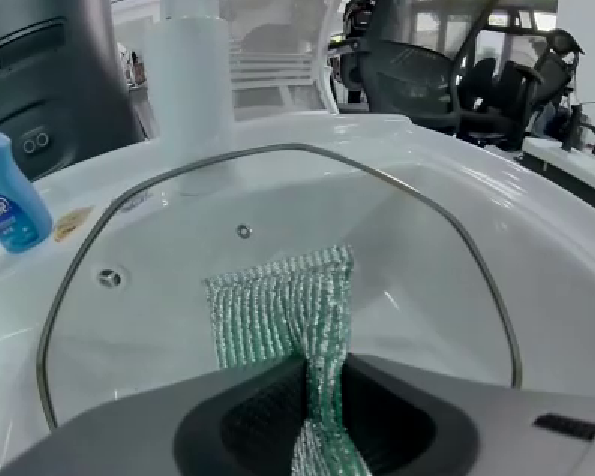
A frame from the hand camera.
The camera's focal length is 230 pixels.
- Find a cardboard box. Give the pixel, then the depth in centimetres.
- No cardboard box visible
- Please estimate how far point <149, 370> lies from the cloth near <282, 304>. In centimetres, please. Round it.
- 18 cm
